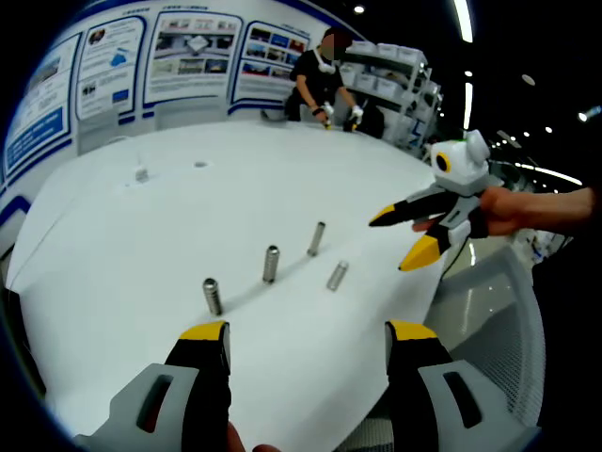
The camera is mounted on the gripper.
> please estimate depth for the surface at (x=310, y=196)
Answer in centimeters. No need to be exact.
45 cm from the camera.
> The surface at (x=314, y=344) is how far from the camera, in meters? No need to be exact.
Looks like 0.20 m.
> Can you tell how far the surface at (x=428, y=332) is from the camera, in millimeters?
Somewhere near 80 mm.
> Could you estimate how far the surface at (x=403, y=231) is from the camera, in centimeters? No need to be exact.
Approximately 43 cm.
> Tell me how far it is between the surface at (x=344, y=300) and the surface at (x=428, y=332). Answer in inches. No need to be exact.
Approximately 7 in.
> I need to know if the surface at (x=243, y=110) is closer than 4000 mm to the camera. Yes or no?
yes
